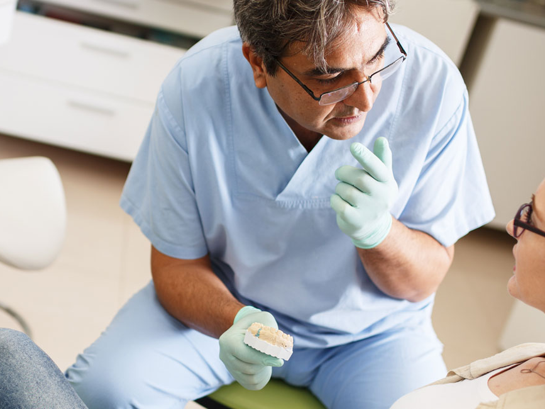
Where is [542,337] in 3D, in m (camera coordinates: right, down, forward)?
(0.70, 0.35, 2.25)

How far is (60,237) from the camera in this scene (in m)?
1.47

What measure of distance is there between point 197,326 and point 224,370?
0.08 meters

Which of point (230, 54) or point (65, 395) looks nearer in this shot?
point (65, 395)

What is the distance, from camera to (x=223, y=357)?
1153mm

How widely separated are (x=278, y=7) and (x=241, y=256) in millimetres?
414

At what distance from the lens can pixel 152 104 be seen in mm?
2738

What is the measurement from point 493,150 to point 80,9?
4.74ft

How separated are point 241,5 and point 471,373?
23.1 inches

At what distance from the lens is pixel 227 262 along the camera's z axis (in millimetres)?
1380

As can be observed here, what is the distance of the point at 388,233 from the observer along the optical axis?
1238 millimetres

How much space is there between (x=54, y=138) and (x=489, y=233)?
5.32ft

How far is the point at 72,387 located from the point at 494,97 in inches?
80.7

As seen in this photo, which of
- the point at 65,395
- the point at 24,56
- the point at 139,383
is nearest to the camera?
the point at 65,395

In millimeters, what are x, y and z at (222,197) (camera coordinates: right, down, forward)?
(-79, -10, 1289)

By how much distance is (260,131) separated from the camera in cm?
129

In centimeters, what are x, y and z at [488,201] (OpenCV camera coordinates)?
(35, 0, 139)

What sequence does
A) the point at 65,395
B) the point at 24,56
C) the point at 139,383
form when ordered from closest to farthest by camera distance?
the point at 65,395 → the point at 139,383 → the point at 24,56

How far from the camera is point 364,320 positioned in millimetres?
1370

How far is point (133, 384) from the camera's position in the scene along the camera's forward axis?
47.8 inches

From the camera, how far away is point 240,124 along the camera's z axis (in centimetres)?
128

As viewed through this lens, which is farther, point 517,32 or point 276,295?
point 517,32
